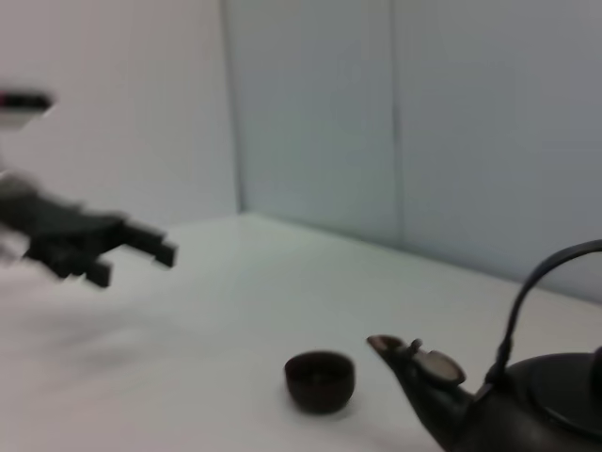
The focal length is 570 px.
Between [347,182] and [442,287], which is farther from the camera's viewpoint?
[347,182]

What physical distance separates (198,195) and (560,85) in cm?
62.3

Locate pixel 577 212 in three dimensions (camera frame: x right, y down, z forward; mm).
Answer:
(275, -15, 587)

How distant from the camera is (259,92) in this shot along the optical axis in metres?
0.977

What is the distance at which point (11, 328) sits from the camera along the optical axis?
570 millimetres

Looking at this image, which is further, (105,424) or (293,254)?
(293,254)

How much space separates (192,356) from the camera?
1.630 feet

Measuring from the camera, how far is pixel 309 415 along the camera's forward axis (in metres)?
0.413

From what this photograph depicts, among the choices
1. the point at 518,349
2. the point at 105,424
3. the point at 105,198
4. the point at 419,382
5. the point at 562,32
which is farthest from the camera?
the point at 105,198

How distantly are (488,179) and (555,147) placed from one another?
90mm

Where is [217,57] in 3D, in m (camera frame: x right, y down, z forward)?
(-0.151, -0.286, 0.967)

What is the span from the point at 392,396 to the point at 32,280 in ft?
1.654

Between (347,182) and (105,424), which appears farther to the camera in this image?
(347,182)

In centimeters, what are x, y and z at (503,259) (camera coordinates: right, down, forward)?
(23.0, 3.8, 67.2)

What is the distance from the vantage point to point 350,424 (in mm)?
398

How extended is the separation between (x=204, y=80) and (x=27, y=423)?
677mm

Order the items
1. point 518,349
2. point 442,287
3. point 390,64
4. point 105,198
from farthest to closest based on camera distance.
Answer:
point 105,198 → point 390,64 → point 442,287 → point 518,349

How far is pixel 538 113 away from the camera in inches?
23.42

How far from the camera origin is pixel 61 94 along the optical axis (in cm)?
83.1

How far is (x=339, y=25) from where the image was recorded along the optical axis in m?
0.793

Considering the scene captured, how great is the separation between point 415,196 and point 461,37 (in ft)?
0.683

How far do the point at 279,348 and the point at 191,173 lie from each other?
549mm

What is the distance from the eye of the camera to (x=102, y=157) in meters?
0.886
